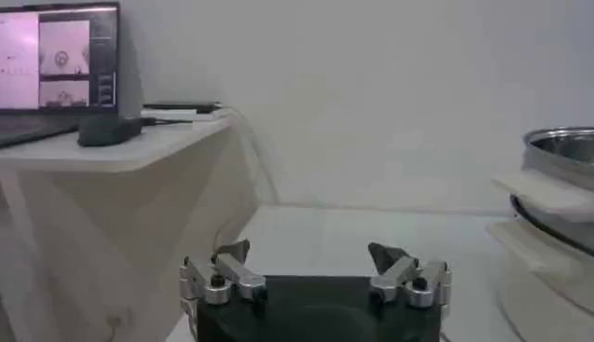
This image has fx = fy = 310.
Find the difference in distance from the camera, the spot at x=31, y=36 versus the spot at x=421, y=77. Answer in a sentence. I'd say 12.3cm.
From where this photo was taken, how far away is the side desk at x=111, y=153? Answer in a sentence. Its depth is about 40.8cm.
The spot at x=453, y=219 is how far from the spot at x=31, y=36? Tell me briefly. Around 102.3cm, point to point.
